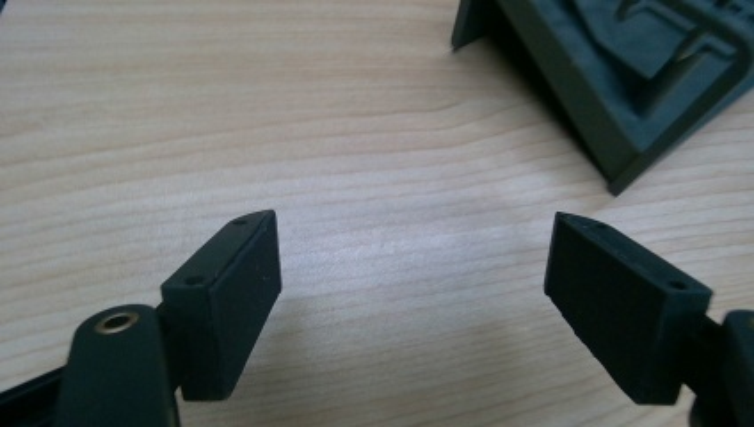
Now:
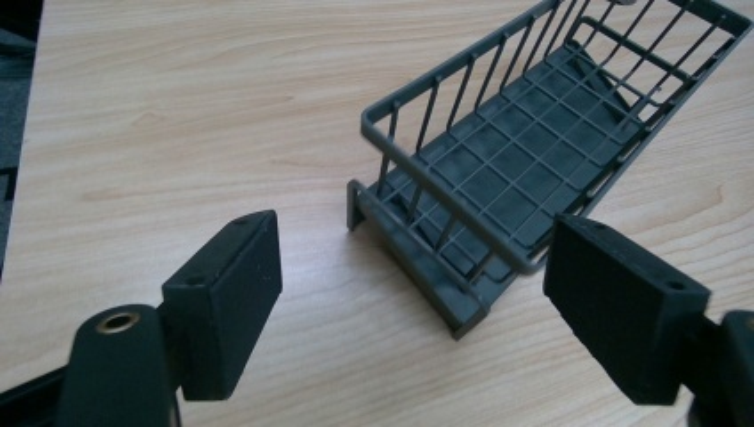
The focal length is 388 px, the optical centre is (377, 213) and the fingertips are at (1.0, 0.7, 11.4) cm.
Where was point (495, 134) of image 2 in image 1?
out of view
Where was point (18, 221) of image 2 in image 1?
out of view
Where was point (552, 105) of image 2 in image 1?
out of view
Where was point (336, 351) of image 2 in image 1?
[433, 187]
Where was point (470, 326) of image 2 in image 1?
[646, 162]
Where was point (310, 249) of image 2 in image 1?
[395, 65]
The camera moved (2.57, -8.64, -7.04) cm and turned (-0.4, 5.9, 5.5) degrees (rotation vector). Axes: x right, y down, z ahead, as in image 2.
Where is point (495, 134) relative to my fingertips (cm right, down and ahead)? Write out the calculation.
In image 1: out of view, so can't triangulate
Depth by eye ~ 28.1 cm
Right of the camera = (x - centre x) * depth / focal length = (495 - 377) * 28.1 / 388 = 8.5 cm
Down from the camera = (y - centre y) * depth / focal length = (134 - 213) * 28.1 / 388 = -5.7 cm
Offset = (right, down, depth) - fingertips = (8.5, -5.7, 28.1) - (1.0, 0.7, 11.4) = (7.5, -6.4, 16.7) cm
Would closing now pinch that exact spot? no
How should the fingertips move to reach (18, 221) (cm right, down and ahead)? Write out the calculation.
In image 1: out of view, so can't triangulate
Depth by eye ~ 22.2 cm
Right of the camera ~ -20.8 cm
Down from the camera ~ 0.4 cm
Offset = (right, down, depth) - fingertips = (-20.8, 0.4, 22.2) - (1.0, 0.7, 11.4) = (-21.8, -0.3, 10.8) cm
Would closing now pinch that exact spot? no
